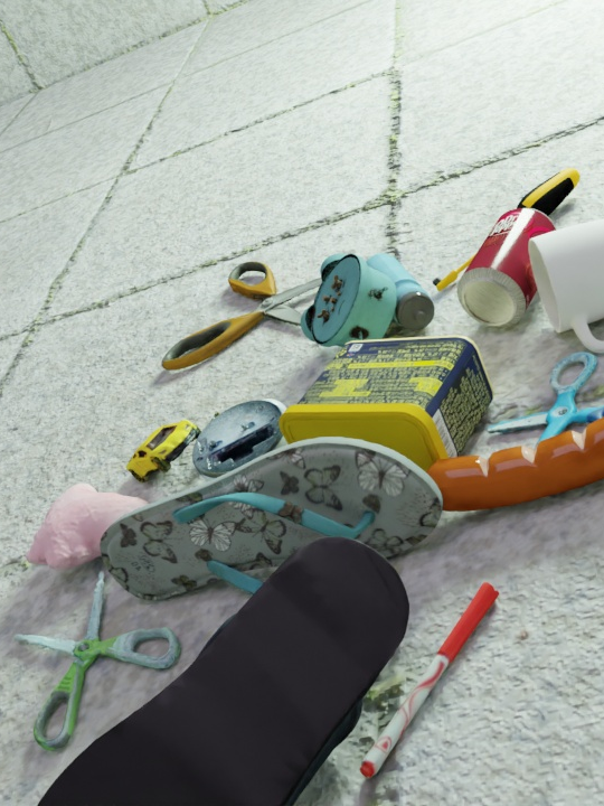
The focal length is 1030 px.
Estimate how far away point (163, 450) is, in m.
0.889
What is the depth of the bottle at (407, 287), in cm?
98.1
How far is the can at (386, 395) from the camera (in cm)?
79.9
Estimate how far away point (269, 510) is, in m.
0.691
